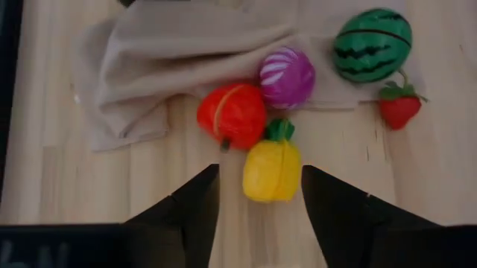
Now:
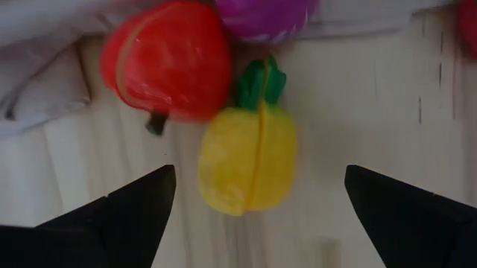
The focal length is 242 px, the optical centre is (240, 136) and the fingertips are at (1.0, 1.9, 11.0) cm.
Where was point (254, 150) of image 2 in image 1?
[280, 162]
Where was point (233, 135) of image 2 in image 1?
[268, 154]
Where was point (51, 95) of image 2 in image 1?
[151, 126]
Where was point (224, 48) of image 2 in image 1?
[263, 109]
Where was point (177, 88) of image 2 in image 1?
[241, 127]
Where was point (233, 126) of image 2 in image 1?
[268, 149]
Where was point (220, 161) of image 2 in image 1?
[261, 167]
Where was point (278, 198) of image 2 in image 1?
[291, 190]
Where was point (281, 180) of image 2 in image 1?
[293, 181]
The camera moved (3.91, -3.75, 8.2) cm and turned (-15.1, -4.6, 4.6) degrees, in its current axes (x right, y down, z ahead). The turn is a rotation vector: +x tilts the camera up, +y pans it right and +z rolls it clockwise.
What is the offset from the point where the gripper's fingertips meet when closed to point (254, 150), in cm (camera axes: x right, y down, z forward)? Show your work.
Match in image 1: (280, 162)
Lens distortion: small
Corrected for the turn = (280, 162) rotated by (15.1, 4.6, -4.6) degrees = (300, 94)
Shift in y = 94 - 150 = -56 px
Pixels from centre = 94 - 136 = -42 px
Depth = (focal length * move down - pixels from centre * move ahead) / shift = (242 * (-3.75) - (-42) * 8.2) / (-56) = (-907.5 - (-344.4)) / (-56) = -563.1 / (-56) = 10.1 cm
Right of the camera = (x - centre x) * depth / focal length = (254 - 240) * 10.1 / 242 = 0.6 cm
Down from the camera = (y - centre y) * depth / focal length = (150 - 136) * 10.1 / 242 = 0.6 cm
Offset = (right, down, depth) - fingertips = (0.6, 0.6, 10.1) - (1.0, 1.9, 11.0) = (-0.4, -1.3, -0.9) cm
If I closed now, would that point be between the fingertips? maybe
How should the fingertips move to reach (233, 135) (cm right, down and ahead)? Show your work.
Match in image 1: (268, 154)
Lens distortion: small
Corrected for the turn = (268, 154) rotated by (15.1, 4.6, -4.6) degrees = (287, 86)
Shift in x = 287 - 233 = 54 px
Pixels from centre = 287 - 240 = 47 px
Depth = (focal length * move right - pixels from centre * move ahead) / shift = (242 * 3.91 - 47 * 8.2) / 54 = (946.22 - 385.4) / 54 = 560.82 / 54 = 10.4 cm
Right of the camera = (x - centre x) * depth / focal length = (233 - 240) * 10.4 / 242 = -0.3 cm
Down from the camera = (y - centre y) * depth / focal length = (135 - 136) * 10.4 / 242 = 0.0 cm
Offset = (right, down, depth) - fingertips = (-0.3, 0.0, 10.4) - (1.0, 1.9, 11.0) = (-1.3, -1.9, -0.6) cm
If I closed now, would that point be between the fingertips? no
